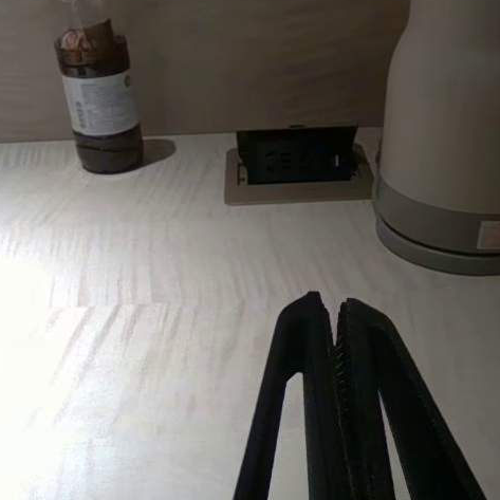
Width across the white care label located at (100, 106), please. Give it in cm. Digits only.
5.9
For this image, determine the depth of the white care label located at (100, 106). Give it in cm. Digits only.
61.8
